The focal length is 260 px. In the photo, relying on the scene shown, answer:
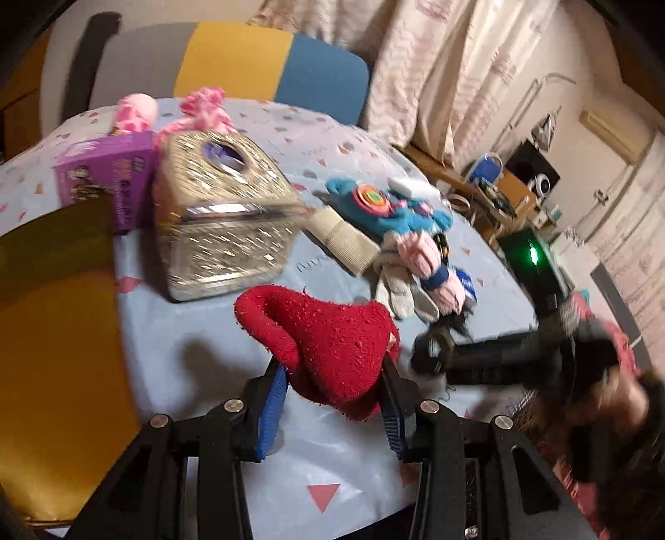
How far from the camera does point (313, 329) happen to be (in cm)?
10.5

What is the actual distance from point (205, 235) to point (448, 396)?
0.933ft

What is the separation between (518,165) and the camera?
65.71 inches

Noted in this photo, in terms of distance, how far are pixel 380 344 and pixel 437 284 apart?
0.228 metres

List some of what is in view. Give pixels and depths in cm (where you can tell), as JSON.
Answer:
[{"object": "purple box", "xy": [107, 174]}, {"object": "beige cloth", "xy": [345, 241], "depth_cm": 31.7}, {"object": "gold glittery tissue box", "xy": [225, 224], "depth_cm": 16.4}, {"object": "light blue tablecloth", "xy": [207, 366], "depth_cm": 17.9}, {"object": "yellow chair", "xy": [50, 316]}, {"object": "blue knitted glove", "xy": [388, 224], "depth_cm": 36.7}]

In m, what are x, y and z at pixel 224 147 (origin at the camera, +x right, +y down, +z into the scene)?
(-0.105, -0.143, 0.210)

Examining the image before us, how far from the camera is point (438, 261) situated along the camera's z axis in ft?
0.949

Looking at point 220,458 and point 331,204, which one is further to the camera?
point 331,204

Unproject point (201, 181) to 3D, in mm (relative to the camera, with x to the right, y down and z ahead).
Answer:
(-95, -80, 159)

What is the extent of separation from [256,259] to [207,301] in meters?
0.062

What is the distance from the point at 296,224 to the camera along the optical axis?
207mm

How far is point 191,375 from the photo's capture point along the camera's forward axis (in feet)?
0.554

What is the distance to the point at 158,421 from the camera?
60mm

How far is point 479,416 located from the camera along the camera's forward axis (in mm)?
244

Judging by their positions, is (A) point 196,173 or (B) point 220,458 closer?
(B) point 220,458

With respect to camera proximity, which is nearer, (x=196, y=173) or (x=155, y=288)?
(x=196, y=173)

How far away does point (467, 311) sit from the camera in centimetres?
36.5

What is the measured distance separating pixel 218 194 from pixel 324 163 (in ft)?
1.346
